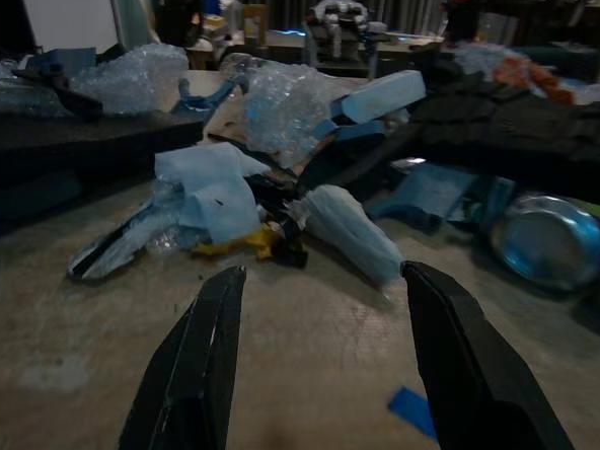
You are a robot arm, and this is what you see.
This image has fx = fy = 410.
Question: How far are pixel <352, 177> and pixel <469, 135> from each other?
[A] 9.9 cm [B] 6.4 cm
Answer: [A]

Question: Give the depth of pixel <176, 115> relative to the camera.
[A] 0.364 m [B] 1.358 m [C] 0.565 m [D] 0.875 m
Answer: [A]

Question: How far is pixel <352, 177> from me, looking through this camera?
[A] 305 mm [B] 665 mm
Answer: [A]

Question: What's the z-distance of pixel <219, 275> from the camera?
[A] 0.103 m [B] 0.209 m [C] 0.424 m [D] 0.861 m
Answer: [A]

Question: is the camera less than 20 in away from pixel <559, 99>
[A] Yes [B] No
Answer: [A]

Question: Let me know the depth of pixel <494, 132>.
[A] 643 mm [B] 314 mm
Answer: [B]

